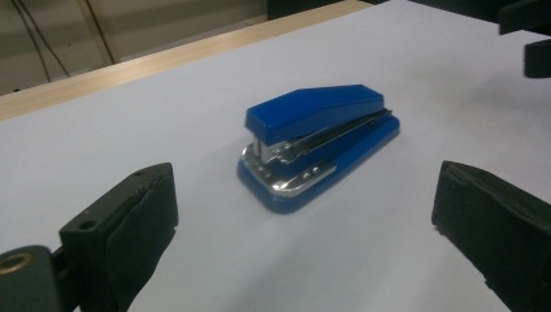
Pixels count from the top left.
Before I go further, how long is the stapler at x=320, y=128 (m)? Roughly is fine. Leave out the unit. 0.11
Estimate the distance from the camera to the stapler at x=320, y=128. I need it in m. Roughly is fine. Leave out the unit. 0.18
